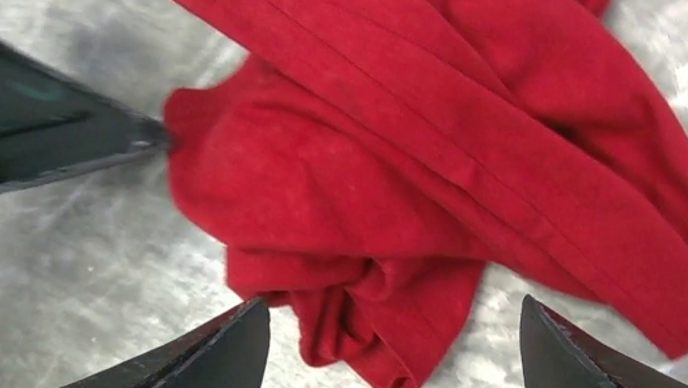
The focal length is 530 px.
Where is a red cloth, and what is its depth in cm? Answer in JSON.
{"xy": [433, 114], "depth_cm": 20.6}
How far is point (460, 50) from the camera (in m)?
0.207
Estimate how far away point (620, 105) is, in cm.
22.9
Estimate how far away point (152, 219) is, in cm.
32.3
